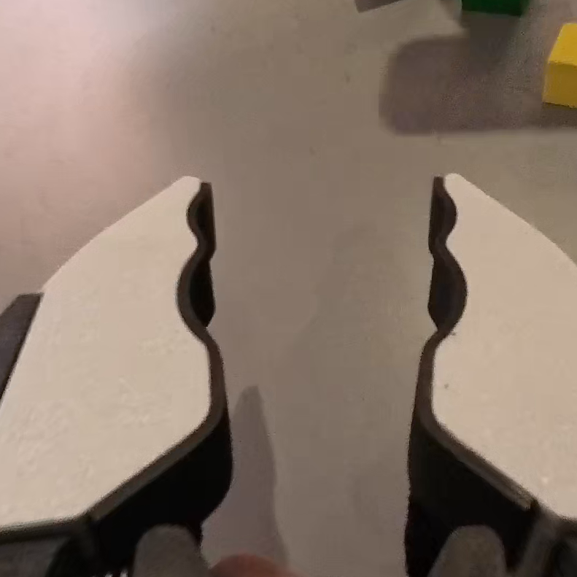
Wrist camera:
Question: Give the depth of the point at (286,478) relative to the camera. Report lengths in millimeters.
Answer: 171 mm.

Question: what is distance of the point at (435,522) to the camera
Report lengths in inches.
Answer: 6.1 in.

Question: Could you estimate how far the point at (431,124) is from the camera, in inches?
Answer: 8.3 in.

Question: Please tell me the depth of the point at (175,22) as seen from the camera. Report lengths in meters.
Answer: 0.285 m.

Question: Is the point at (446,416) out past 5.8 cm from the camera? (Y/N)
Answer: Y.

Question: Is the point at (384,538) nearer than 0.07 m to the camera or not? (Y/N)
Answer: N.

